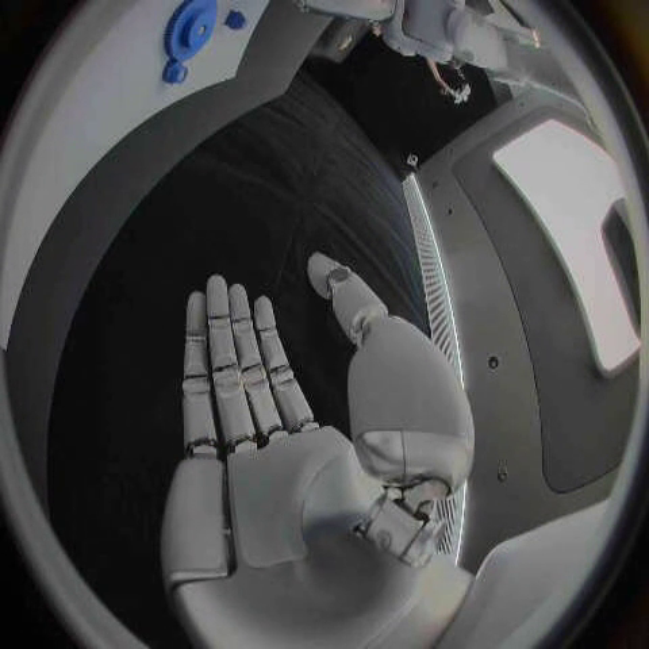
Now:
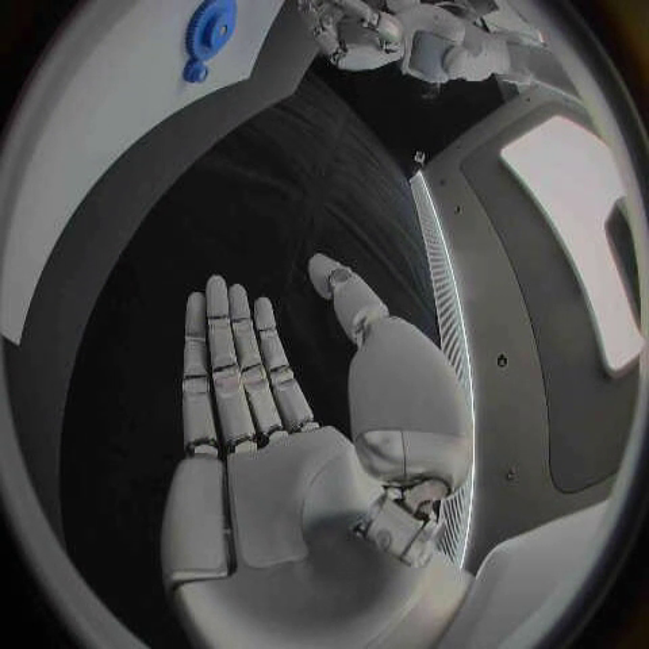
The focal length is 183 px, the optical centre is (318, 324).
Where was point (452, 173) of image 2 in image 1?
[444, 176]
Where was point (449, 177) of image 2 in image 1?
[441, 180]
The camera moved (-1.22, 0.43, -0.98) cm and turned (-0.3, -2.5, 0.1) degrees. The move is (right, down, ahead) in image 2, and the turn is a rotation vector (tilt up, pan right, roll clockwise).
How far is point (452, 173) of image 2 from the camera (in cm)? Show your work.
Same point in image 1: (444, 176)
Lens distortion: too large to triangulate
Depth by eye ≈ 174.5 cm
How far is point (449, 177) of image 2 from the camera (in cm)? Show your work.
Same point in image 1: (441, 180)
Lens distortion: too large to triangulate
Depth by eye ≈ 178.4 cm
